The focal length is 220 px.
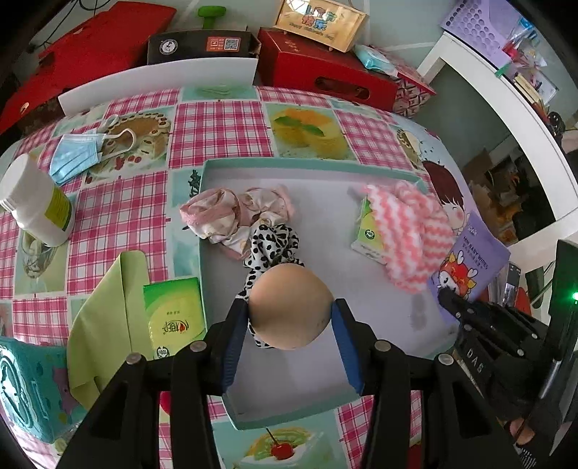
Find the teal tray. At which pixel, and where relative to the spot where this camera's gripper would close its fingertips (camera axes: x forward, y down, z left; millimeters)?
(307, 164), offset (94, -124, -21)

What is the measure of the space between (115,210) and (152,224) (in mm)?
53

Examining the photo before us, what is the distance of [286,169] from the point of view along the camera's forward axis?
225 mm

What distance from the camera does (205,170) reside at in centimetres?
18.3

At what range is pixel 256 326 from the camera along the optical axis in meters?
0.117

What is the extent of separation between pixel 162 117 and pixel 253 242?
9.17 inches

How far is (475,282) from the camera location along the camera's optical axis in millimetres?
140

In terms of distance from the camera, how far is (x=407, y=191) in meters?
0.223

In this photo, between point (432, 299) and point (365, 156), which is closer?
point (432, 299)

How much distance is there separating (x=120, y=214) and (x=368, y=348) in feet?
0.777

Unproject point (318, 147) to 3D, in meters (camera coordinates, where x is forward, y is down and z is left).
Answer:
(0.273, -0.135, -0.041)

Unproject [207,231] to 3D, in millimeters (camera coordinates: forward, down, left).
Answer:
(156, -13, 59)

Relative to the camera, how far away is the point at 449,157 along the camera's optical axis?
40.1 cm

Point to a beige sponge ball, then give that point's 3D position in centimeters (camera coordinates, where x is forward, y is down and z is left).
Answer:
(290,307), at (11.5, 3.1, -0.2)

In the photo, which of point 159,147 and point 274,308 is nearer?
point 274,308

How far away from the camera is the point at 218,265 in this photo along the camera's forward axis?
0.183m

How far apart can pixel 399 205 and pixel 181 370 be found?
0.224 metres

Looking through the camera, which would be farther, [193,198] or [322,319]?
[193,198]

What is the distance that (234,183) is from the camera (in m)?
0.218
